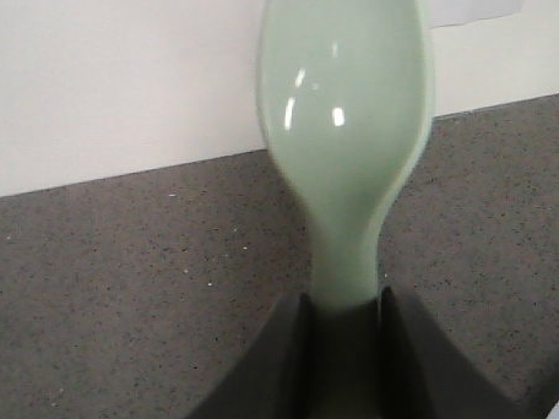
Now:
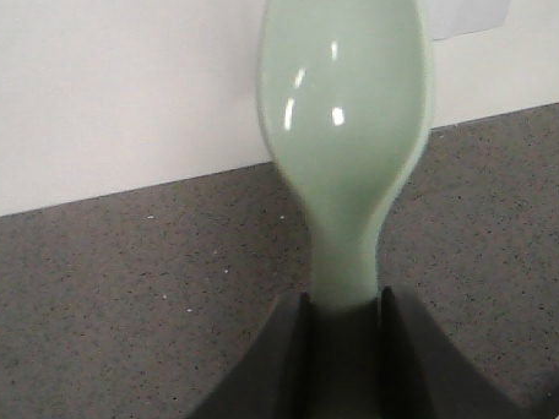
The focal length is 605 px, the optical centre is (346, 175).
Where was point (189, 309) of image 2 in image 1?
[209, 283]
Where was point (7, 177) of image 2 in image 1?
[35, 153]
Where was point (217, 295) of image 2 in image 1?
[236, 271]
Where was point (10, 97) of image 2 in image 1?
[41, 73]
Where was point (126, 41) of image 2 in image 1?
[154, 20]
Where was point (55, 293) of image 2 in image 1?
[80, 266]
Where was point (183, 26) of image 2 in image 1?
[209, 6]
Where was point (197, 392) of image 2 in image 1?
[217, 362]
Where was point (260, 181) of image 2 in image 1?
hidden
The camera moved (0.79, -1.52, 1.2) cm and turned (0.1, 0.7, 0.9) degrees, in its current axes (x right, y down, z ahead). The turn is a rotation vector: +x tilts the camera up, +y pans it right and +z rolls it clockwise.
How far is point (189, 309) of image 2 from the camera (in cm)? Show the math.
Match in image 1: (209, 283)
Lens distortion: small
Corrected for the turn = (209, 283) rotated by (-0.1, -0.7, -0.9) degrees = (203, 287)
Shift in y = 287 - 309 = -22 px
Pixels from centre = 287 - 175 = 112 px
Depth = (focal length · move down - pixels from centre · move ahead) / shift = (605 · (-1.52) - 112 · 1.2) / (-22) = (-919.6 - 134.4) / (-22) = -1054 / (-22) = 47.9 cm
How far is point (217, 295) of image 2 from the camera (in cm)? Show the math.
Match in image 1: (236, 271)
Lens distortion: small
Corrected for the turn = (236, 271) rotated by (-0.1, -0.7, -0.9) degrees = (230, 274)
Shift in y = 274 - 295 = -21 px
Pixels from centre = 274 - 175 = 99 px
Depth = (focal length · move down - pixels from centre · move ahead) / shift = (605 · (-1.52) - 99 · 1.2) / (-21) = (-919.6 - 118.8) / (-21) = -1038.4 / (-21) = 49.4 cm
